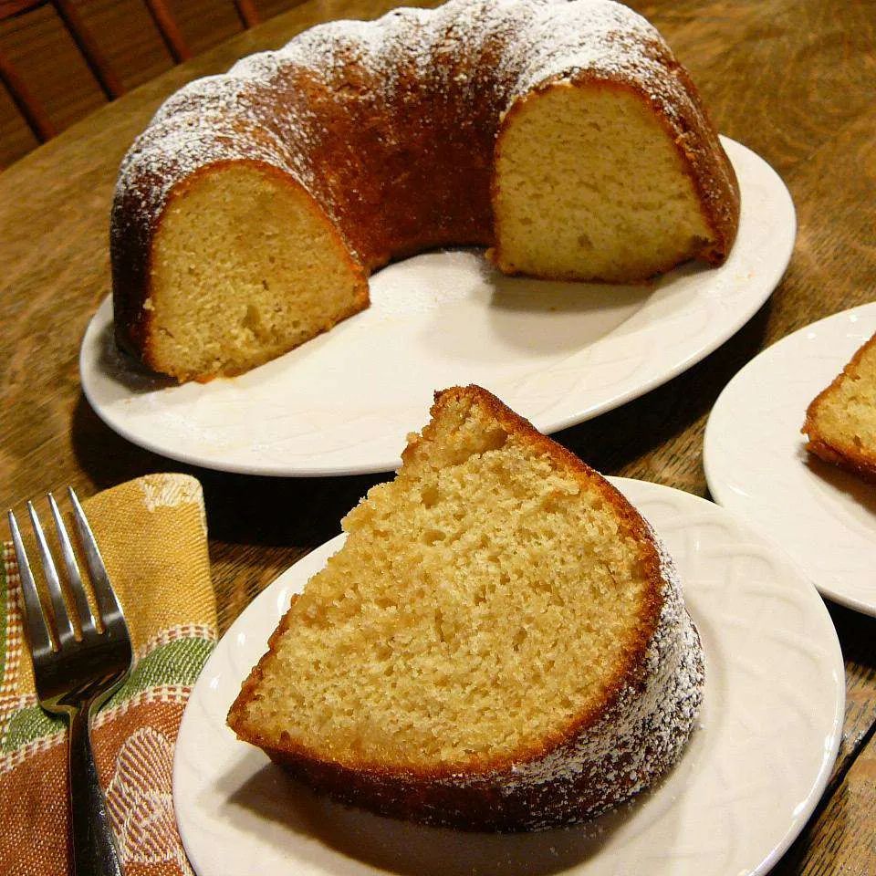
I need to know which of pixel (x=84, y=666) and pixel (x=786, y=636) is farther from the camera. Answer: Between pixel (x=786, y=636) and pixel (x=84, y=666), the one that lies farther from the camera is pixel (x=84, y=666).
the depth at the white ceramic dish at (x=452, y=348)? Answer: The z-distance from the camera to the white ceramic dish at (x=452, y=348) is 24.3 inches.
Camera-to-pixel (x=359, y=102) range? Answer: The camera sees pixel (x=359, y=102) at a depth of 27.5 inches.
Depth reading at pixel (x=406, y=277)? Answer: From the lens, pixel (x=406, y=277) is about 27.4 inches away.
